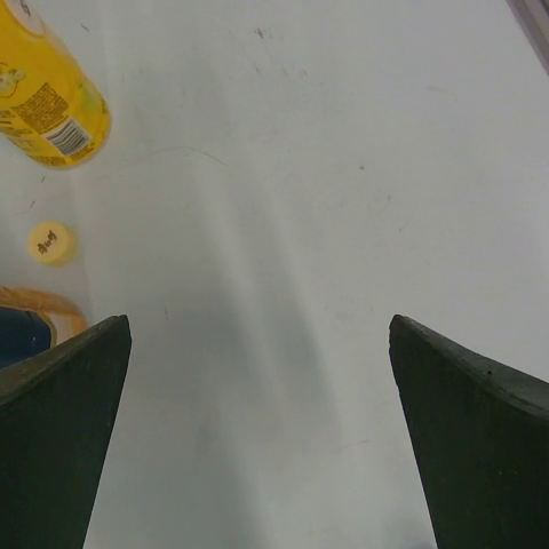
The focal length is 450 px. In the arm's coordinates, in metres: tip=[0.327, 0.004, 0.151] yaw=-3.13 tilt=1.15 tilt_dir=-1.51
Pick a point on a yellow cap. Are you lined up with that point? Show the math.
Yellow cap: at (49, 241)
Going straight down, the gripper lands at: (284, 358)
Offset right in the image ~ -0.153 m
Offset up in the image ~ 0.078 m
Image right, in the arm's axes = (cos(yaw), sin(yaw)) = (cos(-3.13), sin(-3.13)) = (-1.000, -0.012)
Image up, in the arm's axes = (-sin(yaw), cos(yaw)) = (0.012, -1.000)
Move = offset right * image right + offset up * image up = -0.153 * (-1.000, -0.012) + 0.078 * (0.012, -1.000) = (0.154, -0.076) m
Target = tip + move = (0.327, 0.004) + (0.154, -0.076) = (0.481, -0.072) m
Distance to move = sqrt(0.154**2 + (-0.076)**2) = 0.172 m
Lined up (within 0.02 m)? 0.172 >= 0.02, so no
